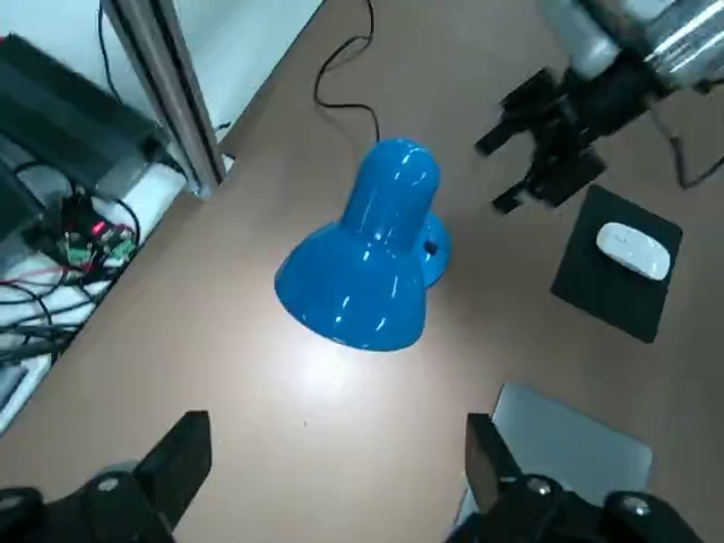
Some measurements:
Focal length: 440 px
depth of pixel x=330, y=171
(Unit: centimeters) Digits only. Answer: 64
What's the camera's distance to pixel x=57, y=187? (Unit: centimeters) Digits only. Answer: 58
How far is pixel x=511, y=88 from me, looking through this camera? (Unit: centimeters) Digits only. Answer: 72
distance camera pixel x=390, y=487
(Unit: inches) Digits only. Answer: 20
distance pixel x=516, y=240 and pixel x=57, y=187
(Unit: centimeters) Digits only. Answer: 64
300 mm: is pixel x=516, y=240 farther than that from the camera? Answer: Yes
